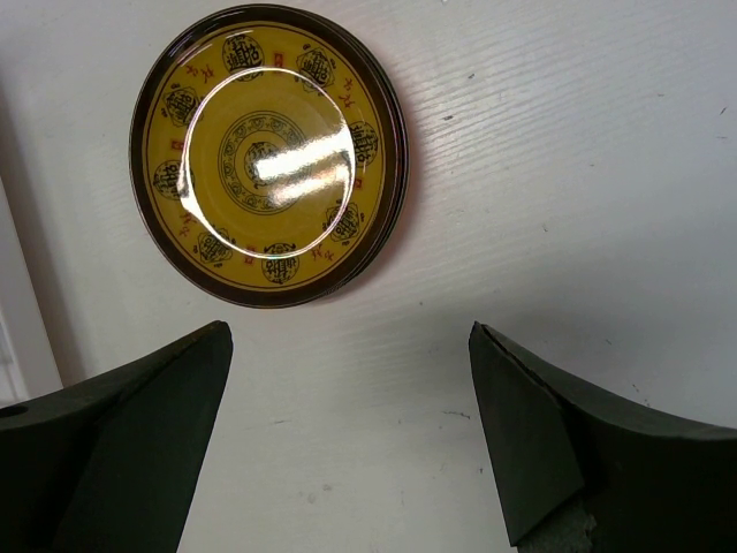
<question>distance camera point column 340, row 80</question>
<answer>22.3 centimeters</answer>
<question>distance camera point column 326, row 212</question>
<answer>24.1 centimeters</answer>
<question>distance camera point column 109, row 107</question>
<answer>28.3 centimeters</answer>
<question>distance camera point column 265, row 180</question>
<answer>24.7 centimeters</answer>
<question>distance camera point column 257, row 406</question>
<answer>29.6 centimeters</answer>
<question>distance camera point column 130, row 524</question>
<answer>8.8 centimeters</answer>
